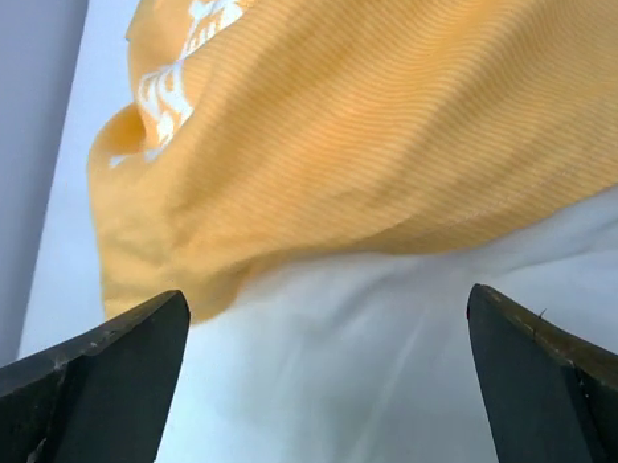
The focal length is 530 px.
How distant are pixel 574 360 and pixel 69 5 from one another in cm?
83.9

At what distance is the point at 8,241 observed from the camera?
0.714 metres

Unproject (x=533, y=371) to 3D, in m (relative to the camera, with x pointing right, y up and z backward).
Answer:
(0.043, -0.027, -0.096)

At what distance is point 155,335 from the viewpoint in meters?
0.125

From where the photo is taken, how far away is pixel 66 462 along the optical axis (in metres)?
0.087

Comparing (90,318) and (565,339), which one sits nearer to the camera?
(565,339)

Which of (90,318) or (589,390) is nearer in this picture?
(589,390)

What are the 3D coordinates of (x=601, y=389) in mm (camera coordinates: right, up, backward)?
(43, -23, -72)

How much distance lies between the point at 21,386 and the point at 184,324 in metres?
0.069

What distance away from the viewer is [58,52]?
74.3 cm

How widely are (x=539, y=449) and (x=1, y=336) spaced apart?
773mm

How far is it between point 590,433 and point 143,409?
0.091m

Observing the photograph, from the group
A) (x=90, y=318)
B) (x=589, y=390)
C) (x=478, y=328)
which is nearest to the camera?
(x=589, y=390)

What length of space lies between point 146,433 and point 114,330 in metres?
0.027

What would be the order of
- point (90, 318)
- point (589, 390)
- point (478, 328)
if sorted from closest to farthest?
point (589, 390) → point (478, 328) → point (90, 318)

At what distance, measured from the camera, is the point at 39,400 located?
0.080 m

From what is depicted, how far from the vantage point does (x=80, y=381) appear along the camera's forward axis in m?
0.092

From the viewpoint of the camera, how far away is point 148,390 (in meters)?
0.122

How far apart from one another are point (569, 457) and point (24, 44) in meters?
0.811

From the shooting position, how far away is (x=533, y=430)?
0.096m

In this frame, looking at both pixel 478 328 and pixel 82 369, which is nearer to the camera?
pixel 82 369

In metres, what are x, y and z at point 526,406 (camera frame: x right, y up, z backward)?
(0.044, -0.035, -0.101)

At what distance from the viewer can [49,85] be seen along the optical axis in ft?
2.420
